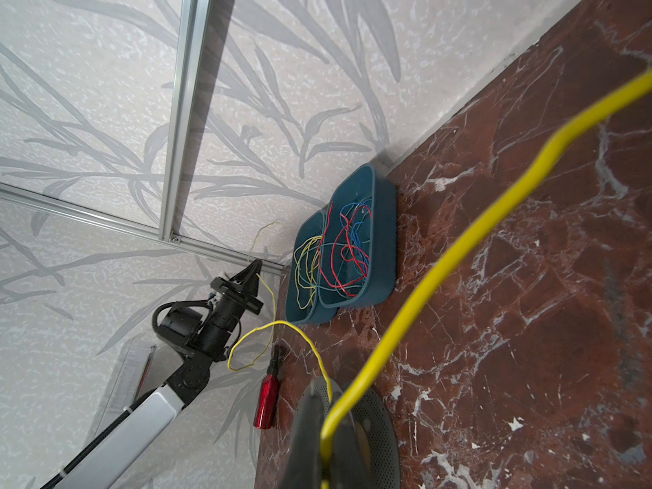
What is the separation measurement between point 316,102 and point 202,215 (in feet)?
1.577

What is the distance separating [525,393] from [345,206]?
41.8 centimetres

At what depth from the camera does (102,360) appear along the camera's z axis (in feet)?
2.296

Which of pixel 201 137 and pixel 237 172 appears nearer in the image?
pixel 201 137

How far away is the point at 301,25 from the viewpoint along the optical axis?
0.390 m

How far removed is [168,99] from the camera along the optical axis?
49.3 cm

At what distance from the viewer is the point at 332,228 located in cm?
58.6

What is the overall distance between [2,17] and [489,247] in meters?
0.735

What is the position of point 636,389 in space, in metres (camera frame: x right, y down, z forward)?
(0.226, 0.099, 0.203)

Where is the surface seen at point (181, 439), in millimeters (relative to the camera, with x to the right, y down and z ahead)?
(-386, 487, 723)

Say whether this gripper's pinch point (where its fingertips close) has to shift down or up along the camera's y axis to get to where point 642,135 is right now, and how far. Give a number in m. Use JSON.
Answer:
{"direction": "up", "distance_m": 0.138}

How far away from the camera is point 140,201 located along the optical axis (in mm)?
742

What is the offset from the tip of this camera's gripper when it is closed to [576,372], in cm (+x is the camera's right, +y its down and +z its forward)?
(21.3, 4.9, 14.0)

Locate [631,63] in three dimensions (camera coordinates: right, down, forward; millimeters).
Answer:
(281, -156, 260)

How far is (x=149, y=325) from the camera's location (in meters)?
0.779

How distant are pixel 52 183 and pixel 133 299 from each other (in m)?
0.340

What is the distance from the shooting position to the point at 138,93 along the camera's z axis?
0.485 m

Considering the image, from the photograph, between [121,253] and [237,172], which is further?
[121,253]

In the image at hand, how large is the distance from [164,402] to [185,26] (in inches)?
20.70

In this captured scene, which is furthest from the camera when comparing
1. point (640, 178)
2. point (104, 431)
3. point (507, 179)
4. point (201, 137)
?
point (201, 137)

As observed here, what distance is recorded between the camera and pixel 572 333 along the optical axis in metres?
0.243

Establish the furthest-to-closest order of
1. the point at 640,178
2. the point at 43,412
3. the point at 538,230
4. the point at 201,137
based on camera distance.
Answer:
the point at 43,412, the point at 201,137, the point at 538,230, the point at 640,178

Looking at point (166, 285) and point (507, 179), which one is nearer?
point (507, 179)

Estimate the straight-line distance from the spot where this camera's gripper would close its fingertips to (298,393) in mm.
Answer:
610

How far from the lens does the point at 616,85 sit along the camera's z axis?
0.265 meters

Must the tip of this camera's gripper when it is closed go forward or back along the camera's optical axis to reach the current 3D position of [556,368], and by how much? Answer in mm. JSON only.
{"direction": "forward", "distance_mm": 152}

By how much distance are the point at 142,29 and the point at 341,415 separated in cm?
54.5
